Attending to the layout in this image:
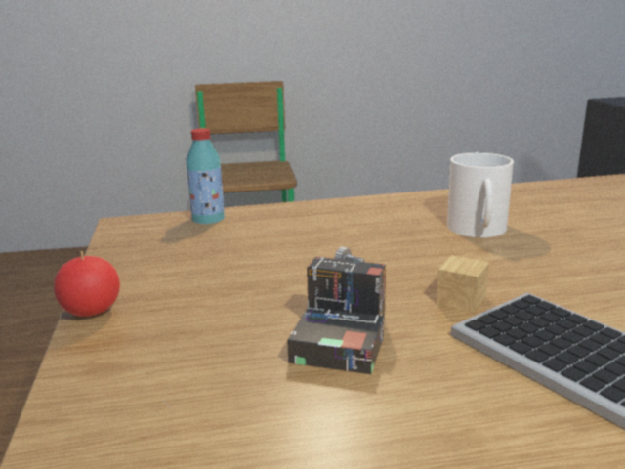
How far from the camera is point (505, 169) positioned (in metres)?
0.887

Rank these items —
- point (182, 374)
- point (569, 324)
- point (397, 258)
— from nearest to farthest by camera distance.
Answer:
point (182, 374), point (569, 324), point (397, 258)

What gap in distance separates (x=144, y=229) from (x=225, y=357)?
17.02 inches

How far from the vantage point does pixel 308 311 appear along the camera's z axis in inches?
25.64

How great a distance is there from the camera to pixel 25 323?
8.090ft

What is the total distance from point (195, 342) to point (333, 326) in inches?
5.99

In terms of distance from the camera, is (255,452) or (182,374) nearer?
(255,452)

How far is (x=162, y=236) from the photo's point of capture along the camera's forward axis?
95.2 cm

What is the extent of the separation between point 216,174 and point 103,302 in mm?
354

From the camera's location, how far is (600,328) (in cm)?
62.5

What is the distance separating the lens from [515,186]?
1.163 meters

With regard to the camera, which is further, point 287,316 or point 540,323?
point 287,316

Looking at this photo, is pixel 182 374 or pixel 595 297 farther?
pixel 595 297

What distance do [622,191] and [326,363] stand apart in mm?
788

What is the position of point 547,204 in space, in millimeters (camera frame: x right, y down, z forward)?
(410, -52, 1054)

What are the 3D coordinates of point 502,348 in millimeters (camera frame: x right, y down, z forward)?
(188, 113, 598)

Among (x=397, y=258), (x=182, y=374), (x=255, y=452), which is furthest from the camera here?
(x=397, y=258)

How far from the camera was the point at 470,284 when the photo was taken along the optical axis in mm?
687

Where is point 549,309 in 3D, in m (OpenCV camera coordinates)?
(0.262, 0.083, 0.666)

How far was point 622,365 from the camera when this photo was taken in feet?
1.836

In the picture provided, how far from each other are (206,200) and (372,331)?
475 millimetres

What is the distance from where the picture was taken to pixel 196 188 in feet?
3.230

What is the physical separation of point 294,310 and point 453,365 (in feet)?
0.665
